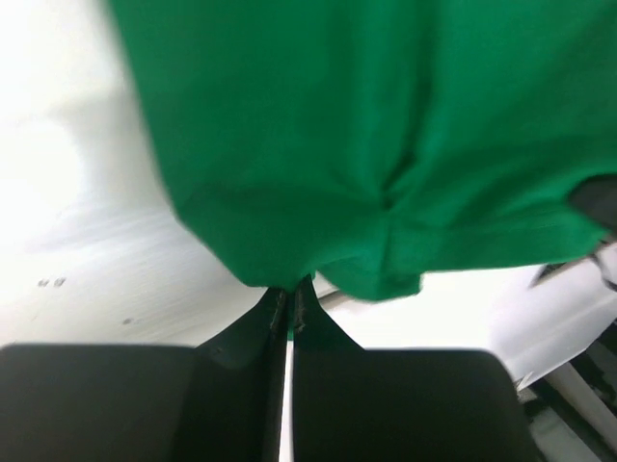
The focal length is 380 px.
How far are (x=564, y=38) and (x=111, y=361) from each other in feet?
0.667

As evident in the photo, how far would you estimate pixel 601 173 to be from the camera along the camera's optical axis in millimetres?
146

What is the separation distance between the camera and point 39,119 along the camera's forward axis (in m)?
0.115

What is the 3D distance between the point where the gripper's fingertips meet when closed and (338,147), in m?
0.056

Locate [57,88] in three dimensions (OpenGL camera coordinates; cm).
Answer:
(-7.5, 4.4, -11.2)

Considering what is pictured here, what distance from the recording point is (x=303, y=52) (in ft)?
0.429

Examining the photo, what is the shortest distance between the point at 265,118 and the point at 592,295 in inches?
24.15

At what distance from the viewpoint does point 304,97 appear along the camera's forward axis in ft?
0.465

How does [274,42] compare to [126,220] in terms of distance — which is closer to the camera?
[274,42]

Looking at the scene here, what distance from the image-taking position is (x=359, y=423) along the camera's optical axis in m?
0.030

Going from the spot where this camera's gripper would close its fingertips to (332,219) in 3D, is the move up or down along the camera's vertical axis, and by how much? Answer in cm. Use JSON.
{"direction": "up", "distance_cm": 2.3}

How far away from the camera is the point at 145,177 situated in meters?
0.142

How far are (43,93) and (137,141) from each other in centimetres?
3.0

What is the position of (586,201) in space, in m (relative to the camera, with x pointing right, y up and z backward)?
(0.109, 0.013, -0.147)

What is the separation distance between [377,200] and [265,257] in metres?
0.063

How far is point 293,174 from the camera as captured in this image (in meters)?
0.156

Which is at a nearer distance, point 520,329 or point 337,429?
point 337,429

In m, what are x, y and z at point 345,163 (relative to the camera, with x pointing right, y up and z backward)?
(0.016, 0.030, -0.161)

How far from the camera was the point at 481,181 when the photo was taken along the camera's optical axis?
0.573 feet

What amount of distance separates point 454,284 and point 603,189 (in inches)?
6.83

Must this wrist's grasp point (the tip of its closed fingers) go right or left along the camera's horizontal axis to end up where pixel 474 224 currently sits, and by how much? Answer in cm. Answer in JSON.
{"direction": "right", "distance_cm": 8.4}

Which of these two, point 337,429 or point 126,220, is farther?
point 126,220

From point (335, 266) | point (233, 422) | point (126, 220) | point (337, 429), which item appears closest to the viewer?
point (337, 429)

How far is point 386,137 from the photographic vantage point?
164mm

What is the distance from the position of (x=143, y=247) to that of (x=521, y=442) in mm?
157

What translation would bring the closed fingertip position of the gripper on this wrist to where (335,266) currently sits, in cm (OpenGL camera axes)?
(1.8, 0.2, -2.1)

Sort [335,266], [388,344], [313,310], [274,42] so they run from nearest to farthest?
[313,310], [274,42], [335,266], [388,344]
